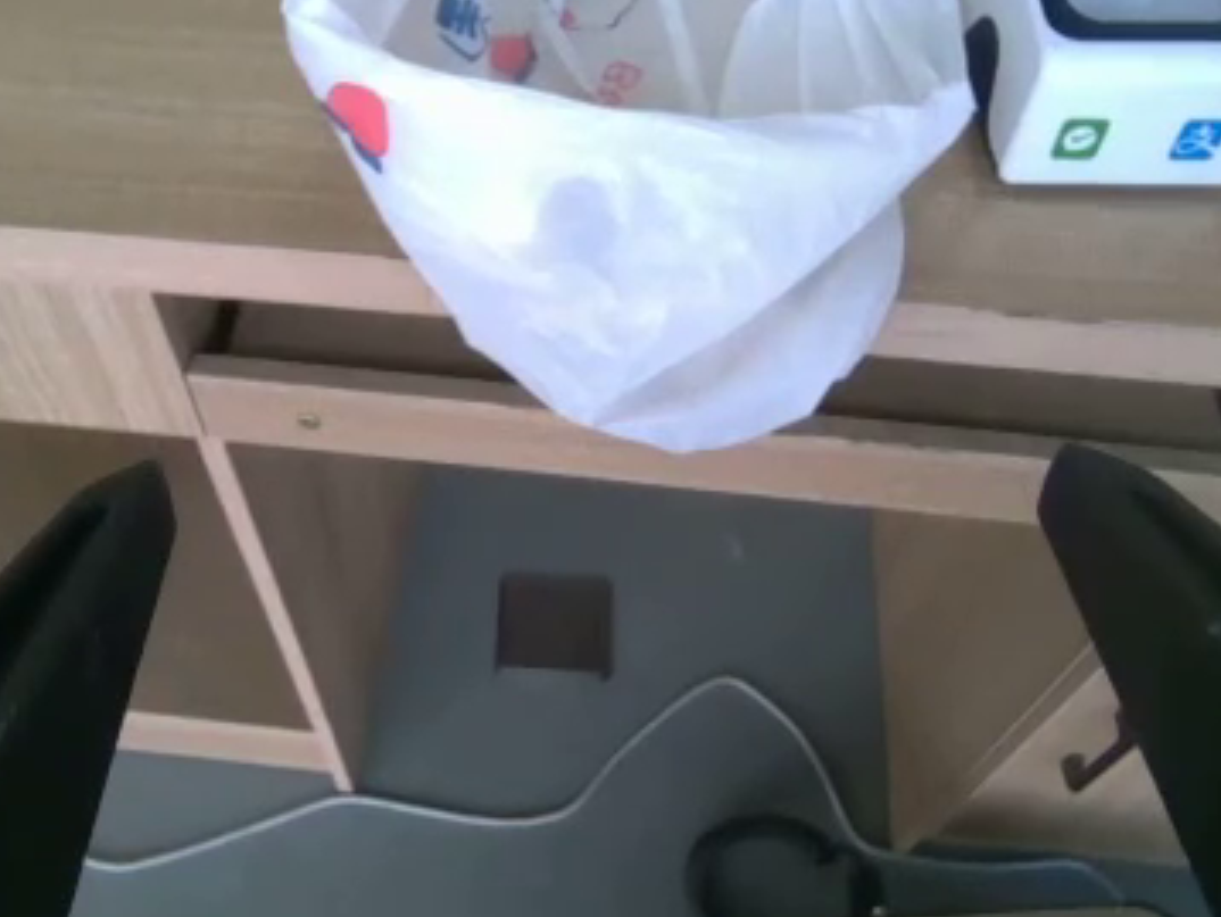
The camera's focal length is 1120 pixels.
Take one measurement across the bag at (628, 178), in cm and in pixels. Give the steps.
Real span ≈ 19.5 cm
Opposite edges: (359, 178), (915, 178)
Span in the image = 915 - 359 = 556 px
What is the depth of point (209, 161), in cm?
45.1
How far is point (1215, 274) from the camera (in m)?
0.422
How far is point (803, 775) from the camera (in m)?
1.041
